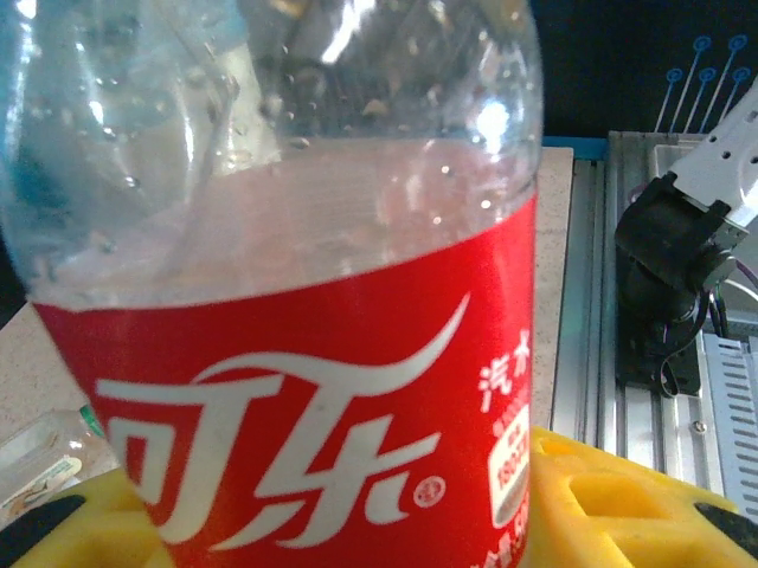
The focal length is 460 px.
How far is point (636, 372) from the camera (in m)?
0.437
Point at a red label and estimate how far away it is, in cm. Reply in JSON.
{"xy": [338, 423], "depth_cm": 4.8}
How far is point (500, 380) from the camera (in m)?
0.054
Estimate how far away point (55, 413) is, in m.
0.454
